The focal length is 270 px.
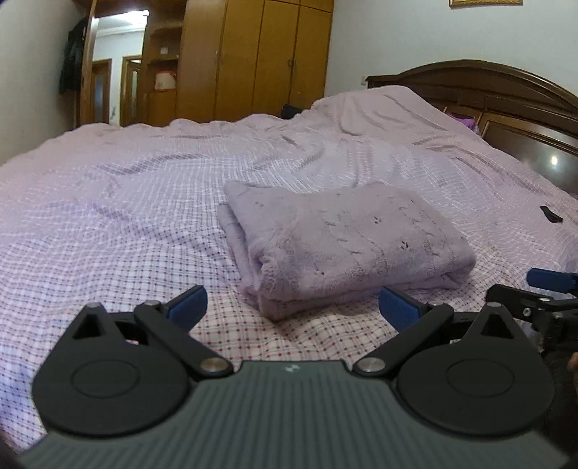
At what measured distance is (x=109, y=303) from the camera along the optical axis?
19.4 centimetres

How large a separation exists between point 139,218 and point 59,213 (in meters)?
0.159

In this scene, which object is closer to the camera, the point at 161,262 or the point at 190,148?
the point at 161,262

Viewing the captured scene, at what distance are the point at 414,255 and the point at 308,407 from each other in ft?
0.682

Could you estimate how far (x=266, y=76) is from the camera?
2757mm

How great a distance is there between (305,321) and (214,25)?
3270 mm

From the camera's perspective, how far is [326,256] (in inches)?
8.56

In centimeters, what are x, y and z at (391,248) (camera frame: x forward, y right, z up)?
(22.7, 8.6, -1.4)

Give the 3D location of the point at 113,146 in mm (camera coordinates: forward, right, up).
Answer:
(806, -652, 313)

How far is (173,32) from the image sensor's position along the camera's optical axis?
8.070 ft

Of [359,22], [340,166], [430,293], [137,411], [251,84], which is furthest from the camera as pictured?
[251,84]

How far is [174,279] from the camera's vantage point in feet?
0.807

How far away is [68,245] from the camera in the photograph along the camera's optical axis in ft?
0.846

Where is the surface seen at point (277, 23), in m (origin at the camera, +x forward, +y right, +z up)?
(2.497, -0.169, 2.438)

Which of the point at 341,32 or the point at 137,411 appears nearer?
the point at 137,411

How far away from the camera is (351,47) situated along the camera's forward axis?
7.861ft

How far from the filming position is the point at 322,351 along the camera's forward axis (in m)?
0.174

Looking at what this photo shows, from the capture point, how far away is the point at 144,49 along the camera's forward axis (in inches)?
99.25

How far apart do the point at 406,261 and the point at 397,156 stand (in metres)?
0.590

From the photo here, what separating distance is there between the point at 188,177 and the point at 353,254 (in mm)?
444

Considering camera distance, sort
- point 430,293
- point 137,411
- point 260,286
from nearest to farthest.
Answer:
point 137,411, point 260,286, point 430,293

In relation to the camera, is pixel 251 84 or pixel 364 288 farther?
pixel 251 84

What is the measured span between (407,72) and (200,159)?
1796 mm
